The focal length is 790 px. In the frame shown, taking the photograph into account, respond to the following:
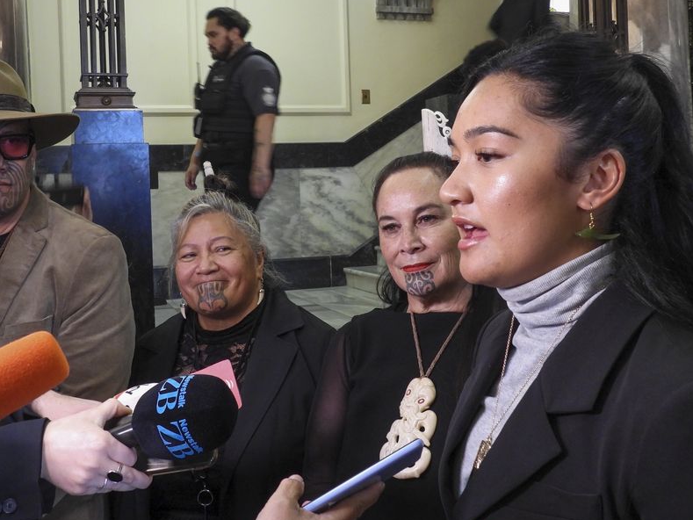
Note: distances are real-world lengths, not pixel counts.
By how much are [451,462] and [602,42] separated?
83 centimetres

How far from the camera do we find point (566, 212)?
53.3 inches

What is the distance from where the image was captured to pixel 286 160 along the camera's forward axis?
9083 millimetres

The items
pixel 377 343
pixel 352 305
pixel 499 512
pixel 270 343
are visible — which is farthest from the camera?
pixel 352 305

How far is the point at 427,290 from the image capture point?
7.59 feet

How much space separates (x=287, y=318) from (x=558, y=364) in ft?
5.19

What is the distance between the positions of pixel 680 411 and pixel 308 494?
127cm

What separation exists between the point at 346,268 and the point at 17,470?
26.1ft

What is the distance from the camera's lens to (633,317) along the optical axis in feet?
4.19

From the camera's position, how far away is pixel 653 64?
147 cm

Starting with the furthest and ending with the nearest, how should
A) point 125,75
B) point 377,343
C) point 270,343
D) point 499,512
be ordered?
point 125,75 > point 270,343 > point 377,343 > point 499,512

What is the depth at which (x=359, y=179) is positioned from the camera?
9.50 metres

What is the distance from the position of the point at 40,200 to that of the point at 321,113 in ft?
22.9

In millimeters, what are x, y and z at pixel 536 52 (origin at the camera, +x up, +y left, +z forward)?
(376, -343, 1438)

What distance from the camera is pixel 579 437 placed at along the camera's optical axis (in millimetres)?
1245

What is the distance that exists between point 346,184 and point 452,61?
2259 millimetres

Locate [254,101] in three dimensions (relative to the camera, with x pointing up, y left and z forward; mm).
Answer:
(1055, 614, 5228)

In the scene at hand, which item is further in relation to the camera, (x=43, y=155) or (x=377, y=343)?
(x=43, y=155)

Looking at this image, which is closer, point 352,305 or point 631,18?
point 631,18

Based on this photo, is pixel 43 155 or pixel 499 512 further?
pixel 43 155

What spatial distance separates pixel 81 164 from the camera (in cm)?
391

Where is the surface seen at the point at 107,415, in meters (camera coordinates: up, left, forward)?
(-0.27, 0.41, 1.34)

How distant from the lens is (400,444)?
79.7 inches
